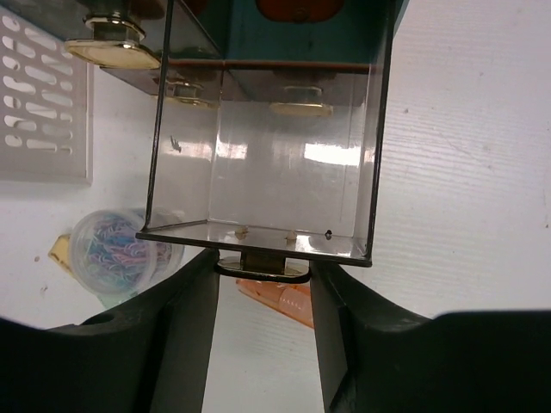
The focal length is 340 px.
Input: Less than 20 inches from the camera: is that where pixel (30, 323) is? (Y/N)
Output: Y
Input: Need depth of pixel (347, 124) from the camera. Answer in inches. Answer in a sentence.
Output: Its depth is about 9.6 inches.
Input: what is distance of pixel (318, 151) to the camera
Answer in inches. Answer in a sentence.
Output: I'd estimate 9.8 inches.
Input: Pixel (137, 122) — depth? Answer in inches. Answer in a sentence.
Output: It's about 10.7 inches away.
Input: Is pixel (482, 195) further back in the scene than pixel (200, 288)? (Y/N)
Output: Y
